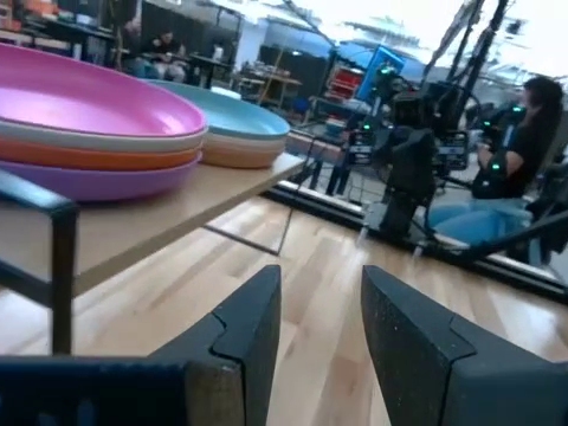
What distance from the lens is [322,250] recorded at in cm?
62.4

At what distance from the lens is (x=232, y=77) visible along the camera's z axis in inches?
148.89

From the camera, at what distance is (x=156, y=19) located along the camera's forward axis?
3725mm

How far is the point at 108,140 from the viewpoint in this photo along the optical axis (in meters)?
0.186

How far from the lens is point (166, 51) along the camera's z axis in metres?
3.801

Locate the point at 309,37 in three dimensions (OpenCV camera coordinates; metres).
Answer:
(0.237, -1.620, 3.534)

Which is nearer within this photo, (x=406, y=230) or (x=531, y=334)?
(x=531, y=334)

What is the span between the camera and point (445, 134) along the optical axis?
1.834 feet

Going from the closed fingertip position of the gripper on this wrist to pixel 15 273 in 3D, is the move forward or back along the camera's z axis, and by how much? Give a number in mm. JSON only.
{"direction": "forward", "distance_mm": 43}

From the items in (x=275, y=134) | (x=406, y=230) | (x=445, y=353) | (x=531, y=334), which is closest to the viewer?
(x=445, y=353)

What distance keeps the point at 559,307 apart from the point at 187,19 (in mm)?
3925

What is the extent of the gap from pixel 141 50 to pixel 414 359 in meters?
4.317

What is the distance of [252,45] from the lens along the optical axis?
12.051ft

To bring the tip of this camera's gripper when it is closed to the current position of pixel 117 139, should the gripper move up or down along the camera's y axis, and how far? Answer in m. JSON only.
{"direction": "up", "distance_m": 0.056}

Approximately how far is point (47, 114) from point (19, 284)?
16.5 centimetres

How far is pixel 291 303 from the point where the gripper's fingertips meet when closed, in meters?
0.356

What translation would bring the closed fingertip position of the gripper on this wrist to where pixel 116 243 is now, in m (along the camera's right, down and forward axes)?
(-0.094, -0.005, 0.079)

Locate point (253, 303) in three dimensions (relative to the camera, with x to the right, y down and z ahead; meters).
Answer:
(-0.006, 0.019, 0.079)

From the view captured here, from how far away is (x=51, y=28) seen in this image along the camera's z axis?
346.8 cm

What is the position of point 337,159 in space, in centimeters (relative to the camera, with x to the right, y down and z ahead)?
(24.2, -24.1, 171.7)

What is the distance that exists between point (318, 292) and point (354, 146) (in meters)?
0.250

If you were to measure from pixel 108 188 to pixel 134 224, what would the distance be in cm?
2.4

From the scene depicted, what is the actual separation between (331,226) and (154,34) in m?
3.750

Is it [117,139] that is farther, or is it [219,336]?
[117,139]

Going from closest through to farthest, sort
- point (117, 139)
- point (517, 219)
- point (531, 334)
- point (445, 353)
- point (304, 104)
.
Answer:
1. point (445, 353)
2. point (117, 139)
3. point (531, 334)
4. point (517, 219)
5. point (304, 104)

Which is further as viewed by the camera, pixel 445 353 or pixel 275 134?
pixel 275 134

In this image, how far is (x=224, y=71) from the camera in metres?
3.788
